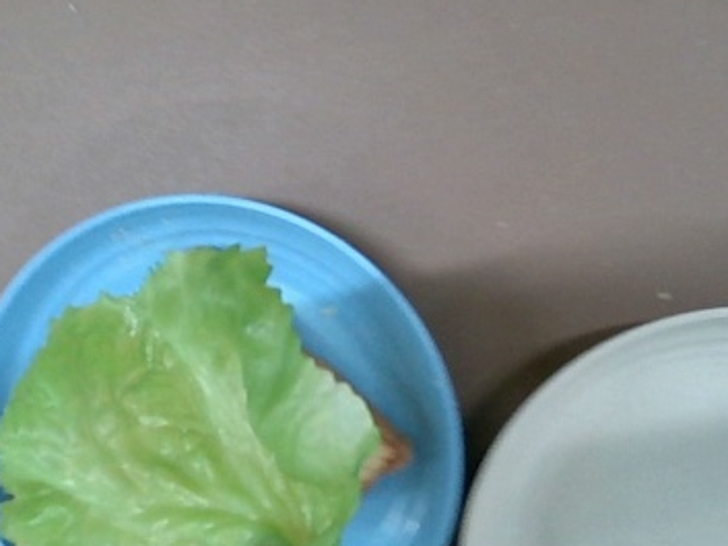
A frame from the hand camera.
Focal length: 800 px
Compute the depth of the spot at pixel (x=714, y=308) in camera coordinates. The camera is 11.9 in from the spot at pixel (x=714, y=308).
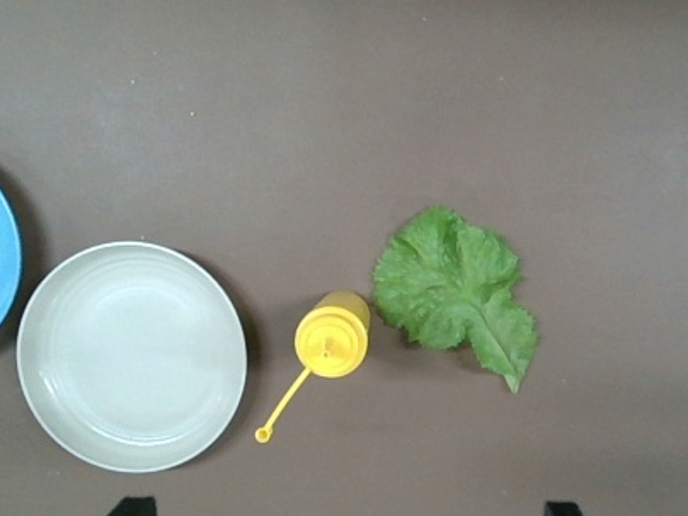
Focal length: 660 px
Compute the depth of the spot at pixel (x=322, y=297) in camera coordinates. The camera is 22.8 in from the spot at pixel (x=322, y=297).
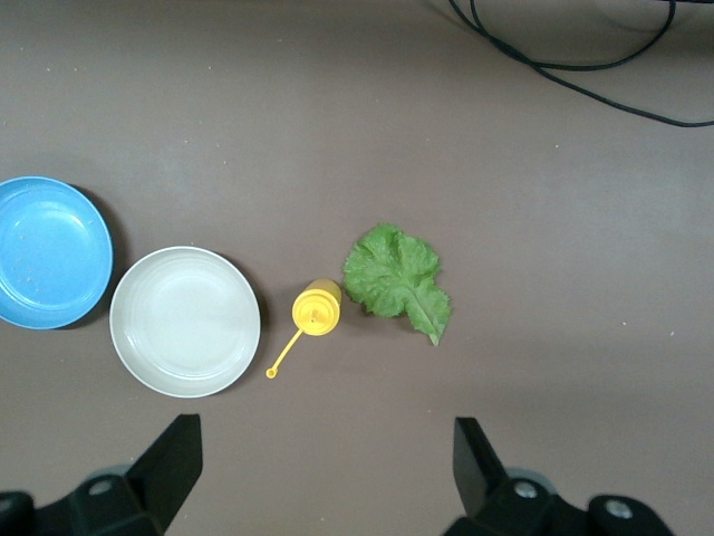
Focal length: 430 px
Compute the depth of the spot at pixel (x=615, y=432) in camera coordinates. The camera is 22.8 in from the spot at pixel (x=615, y=432).
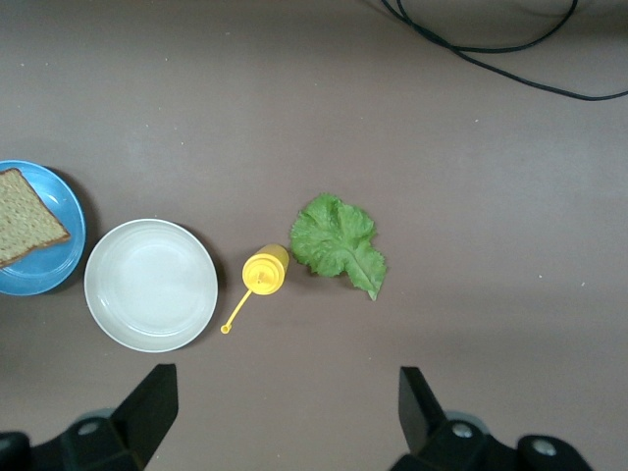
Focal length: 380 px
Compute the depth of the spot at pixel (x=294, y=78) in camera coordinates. The camera is 21.6 in from the spot at pixel (x=294, y=78).
